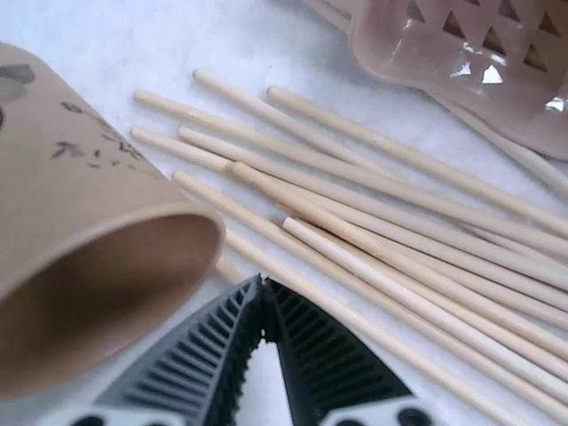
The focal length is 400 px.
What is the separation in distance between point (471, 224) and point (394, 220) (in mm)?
26

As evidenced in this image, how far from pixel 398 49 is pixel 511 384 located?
0.13 meters

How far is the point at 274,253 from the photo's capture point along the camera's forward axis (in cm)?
14.5

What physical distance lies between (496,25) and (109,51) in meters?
0.15

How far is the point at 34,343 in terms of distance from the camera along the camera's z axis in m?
0.12

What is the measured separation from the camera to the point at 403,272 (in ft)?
0.46

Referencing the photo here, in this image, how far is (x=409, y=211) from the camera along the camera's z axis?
14.4 cm

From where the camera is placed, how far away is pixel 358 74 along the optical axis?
15.6cm

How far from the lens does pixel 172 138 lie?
0.16 meters

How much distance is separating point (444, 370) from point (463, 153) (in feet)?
0.25

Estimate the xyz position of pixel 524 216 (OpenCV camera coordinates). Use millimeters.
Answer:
(83, 1, 140)

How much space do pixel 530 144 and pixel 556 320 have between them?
6.2 centimetres

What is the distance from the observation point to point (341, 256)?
0.14m

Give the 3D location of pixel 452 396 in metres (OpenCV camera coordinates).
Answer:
(0.055, 0.060, 0.132)

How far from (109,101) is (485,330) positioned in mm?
164

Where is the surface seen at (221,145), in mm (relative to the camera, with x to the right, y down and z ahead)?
(-24, -27, 154)

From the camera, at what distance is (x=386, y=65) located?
15.6cm

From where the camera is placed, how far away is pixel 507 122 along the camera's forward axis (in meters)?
0.15
